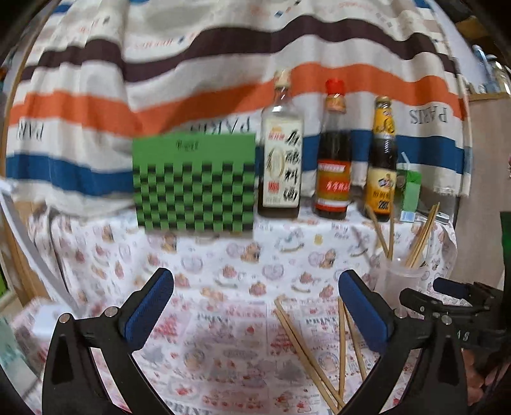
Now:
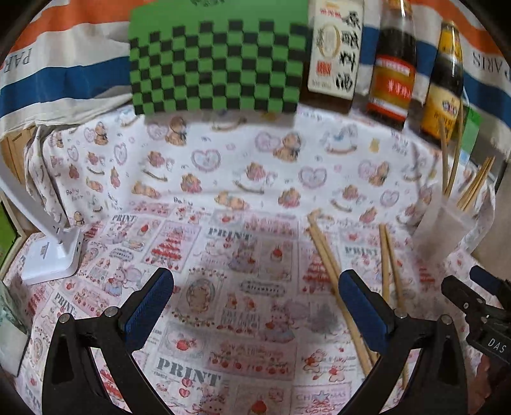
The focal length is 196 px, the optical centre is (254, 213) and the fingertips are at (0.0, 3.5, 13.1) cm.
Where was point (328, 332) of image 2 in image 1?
[293, 379]
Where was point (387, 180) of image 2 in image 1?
[336, 261]
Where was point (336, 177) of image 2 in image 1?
[292, 268]
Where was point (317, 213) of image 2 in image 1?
[282, 298]
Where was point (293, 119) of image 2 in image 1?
[252, 233]
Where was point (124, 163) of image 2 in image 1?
[127, 260]
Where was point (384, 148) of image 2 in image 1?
[326, 239]
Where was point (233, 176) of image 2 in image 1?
[213, 275]
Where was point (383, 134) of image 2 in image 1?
[324, 229]
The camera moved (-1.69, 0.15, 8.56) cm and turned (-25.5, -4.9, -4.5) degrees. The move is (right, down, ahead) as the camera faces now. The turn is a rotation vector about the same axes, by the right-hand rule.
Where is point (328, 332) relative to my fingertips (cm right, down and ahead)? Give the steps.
Match in image 1: (293, 379)
Lens distortion: too large to triangulate
Depth by eye ≈ 14.7 cm
Right of the camera ≈ 6.8 cm
Down from the camera ≈ 11.0 cm
From the fingertips = (right, down, depth) - fingertips = (6.8, 11.0, 14.7) - (0.0, 3.5, 13.1) = (6.8, 7.5, 1.6) cm
Is that point where the fingertips would close? no
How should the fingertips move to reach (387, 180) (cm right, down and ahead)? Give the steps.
Match in image 1: (336, 261)
Lens distortion: too large to triangulate
Depth by eye ≈ 22.4 cm
Right of the camera ≈ 18.5 cm
Down from the camera ≈ -4.5 cm
From the fingertips = (right, down, depth) - fingertips = (18.5, -4.5, 22.4) - (0.0, 3.5, 13.1) = (18.5, -8.0, 9.3) cm
Is that point where the fingertips would close? no
